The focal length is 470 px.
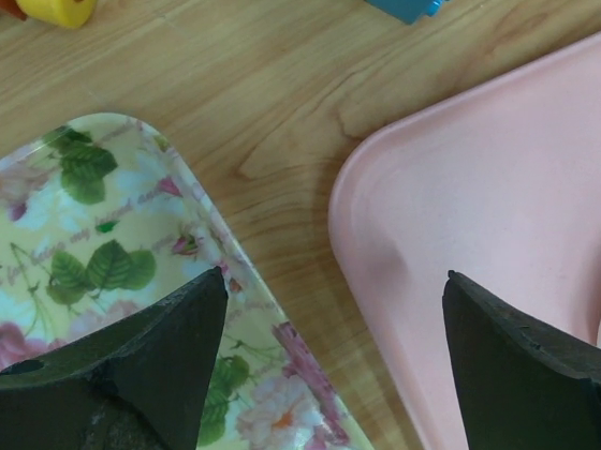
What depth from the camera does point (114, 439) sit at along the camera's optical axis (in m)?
0.076

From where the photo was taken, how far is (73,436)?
0.211ft

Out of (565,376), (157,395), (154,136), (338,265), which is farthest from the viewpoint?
(338,265)

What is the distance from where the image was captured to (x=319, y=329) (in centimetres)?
17.5

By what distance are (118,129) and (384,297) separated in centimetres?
10.9

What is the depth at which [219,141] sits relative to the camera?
6.51 inches

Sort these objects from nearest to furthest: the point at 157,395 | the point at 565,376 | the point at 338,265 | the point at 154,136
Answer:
the point at 565,376 → the point at 157,395 → the point at 154,136 → the point at 338,265

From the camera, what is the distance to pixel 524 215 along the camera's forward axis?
172 millimetres

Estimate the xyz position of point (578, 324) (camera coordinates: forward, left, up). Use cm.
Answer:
(17.9, -11.3, -4.0)

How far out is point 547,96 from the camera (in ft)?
0.549

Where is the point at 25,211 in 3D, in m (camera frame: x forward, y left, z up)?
(0.163, 0.092, 0.004)

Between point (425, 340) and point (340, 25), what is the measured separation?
12.1 centimetres

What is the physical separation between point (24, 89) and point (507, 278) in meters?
0.185

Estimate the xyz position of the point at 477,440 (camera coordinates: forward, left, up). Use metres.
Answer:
(0.111, -0.044, -0.054)

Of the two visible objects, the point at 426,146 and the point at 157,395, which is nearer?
the point at 157,395

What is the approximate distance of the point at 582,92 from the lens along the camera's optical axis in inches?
6.60

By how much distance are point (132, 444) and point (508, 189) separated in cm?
14.9

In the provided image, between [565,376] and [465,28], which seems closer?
[565,376]

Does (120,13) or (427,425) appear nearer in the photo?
(120,13)

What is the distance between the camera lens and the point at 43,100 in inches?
6.35

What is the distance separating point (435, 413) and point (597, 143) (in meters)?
0.124

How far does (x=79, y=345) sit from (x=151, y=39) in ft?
0.363

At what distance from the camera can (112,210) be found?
0.164 metres
